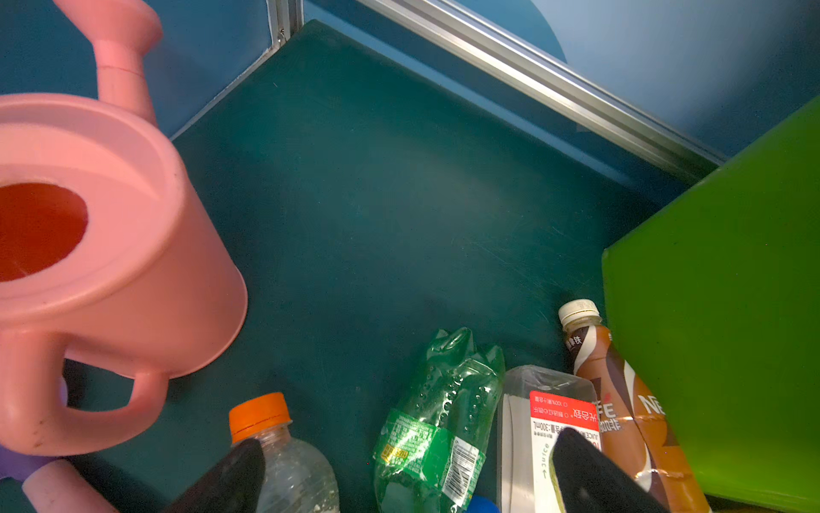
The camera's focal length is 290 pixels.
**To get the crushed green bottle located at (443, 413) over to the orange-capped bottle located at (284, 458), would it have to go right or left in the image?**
Left

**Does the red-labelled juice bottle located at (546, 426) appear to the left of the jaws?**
No

